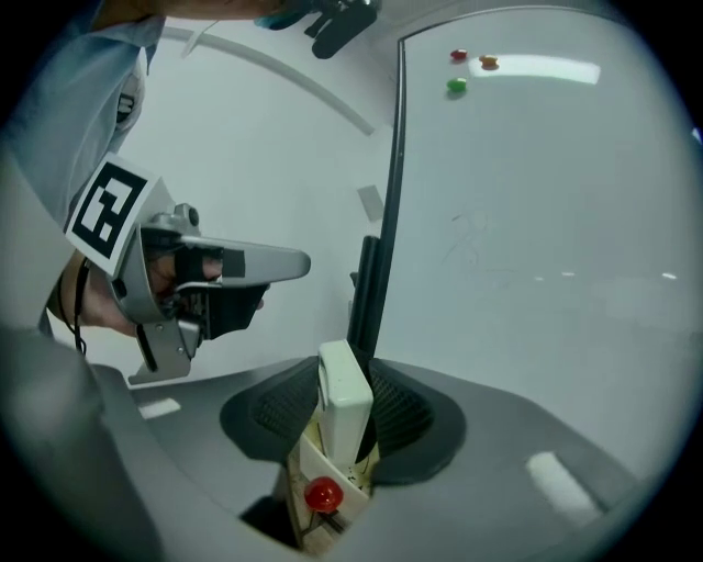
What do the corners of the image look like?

The corners are dark because the wide, fisheye-like view has a rounded edge.

How far into the scene is the white eraser @ (343,404), counting from the camera?

Seen from the camera, the white eraser @ (343,404) lies at a depth of 84 millimetres.

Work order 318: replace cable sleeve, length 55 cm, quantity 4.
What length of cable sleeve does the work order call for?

The work order calls for a length of 55 cm.

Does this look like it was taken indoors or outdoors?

Indoors

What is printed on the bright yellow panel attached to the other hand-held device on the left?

The panel is white, not yellow, and it has a black square marker pattern printed on it.

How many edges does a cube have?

Twelve edges

Estimate the camera's range to the spot at (503,239).

The spot at (503,239) appears at a camera distance of 111 millimetres.

